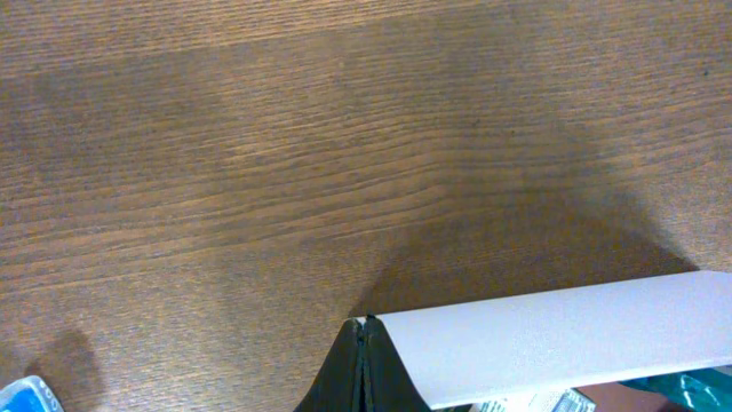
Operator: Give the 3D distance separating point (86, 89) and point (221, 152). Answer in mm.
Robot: It's about 74 millimetres.
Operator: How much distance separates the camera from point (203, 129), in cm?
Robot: The camera is 18.6 centimetres from point (203, 129).
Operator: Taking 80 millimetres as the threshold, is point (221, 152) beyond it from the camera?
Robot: yes
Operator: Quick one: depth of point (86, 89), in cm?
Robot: Close to 18.3 centimetres.
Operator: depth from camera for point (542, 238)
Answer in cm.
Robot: Roughly 19.3 centimetres from the viewpoint.
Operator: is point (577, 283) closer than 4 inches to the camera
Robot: no
